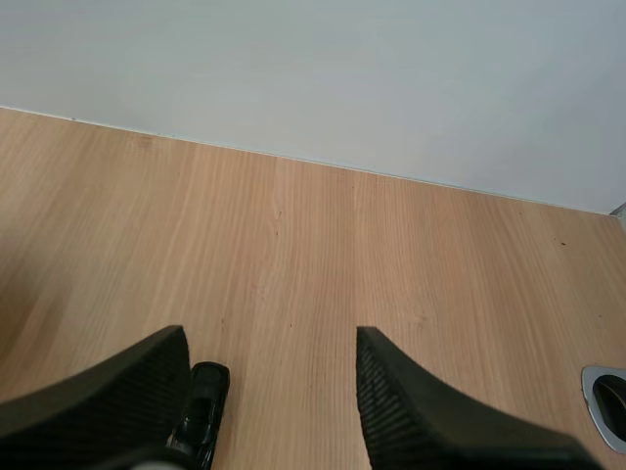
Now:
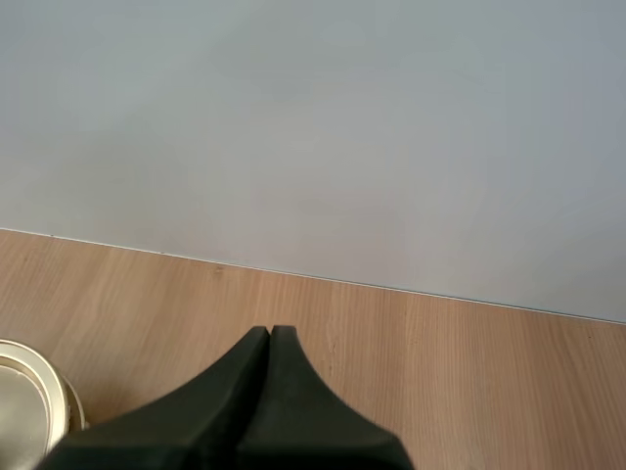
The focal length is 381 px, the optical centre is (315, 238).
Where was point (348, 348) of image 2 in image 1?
[295, 216]
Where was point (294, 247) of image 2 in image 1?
[237, 103]
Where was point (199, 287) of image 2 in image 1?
[120, 155]
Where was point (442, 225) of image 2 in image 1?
[398, 62]
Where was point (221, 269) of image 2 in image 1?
[149, 139]
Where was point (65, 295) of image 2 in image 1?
out of view
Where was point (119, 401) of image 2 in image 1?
[15, 266]
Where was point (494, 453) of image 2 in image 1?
[445, 306]
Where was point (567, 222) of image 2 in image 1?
[517, 56]
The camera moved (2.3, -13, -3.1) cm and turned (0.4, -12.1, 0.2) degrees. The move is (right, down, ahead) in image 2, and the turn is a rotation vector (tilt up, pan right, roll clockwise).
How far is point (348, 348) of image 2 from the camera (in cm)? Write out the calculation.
Same point in image 1: (295, 216)
Lens distortion: small
Without the rotation = (295, 216) rotated by (-0.4, 12.1, -0.2) degrees = (376, 218)
Shift in y = 218 − 348 = -130 px
Pixels from centre = 218 − 238 = -20 px
Depth = (focal length × move down − pixels from centre × move ahead) ÷ shift = (381 × (-13) − (-20) × (-3.1)) ÷ (-130) = (-4953 − 62) ÷ (-130) = -5015 ÷ (-130) = 38.6 cm
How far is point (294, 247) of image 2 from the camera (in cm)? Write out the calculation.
Same point in image 1: (237, 103)
Lens distortion: small
Without the rotation = (237, 103) rotated by (-0.4, 12.1, -0.2) degrees = (318, 109)
Shift in y = 109 − 247 = -138 px
Pixels from centre = 109 − 238 = -129 px
Depth = (focal length × move down − pixels from centre × move ahead) ÷ shift = (381 × (-13) − (-129) × (-3.1)) ÷ (-138) = (-4953 − 399.9) ÷ (-138) = -5352.9 ÷ (-138) = 38.8 cm
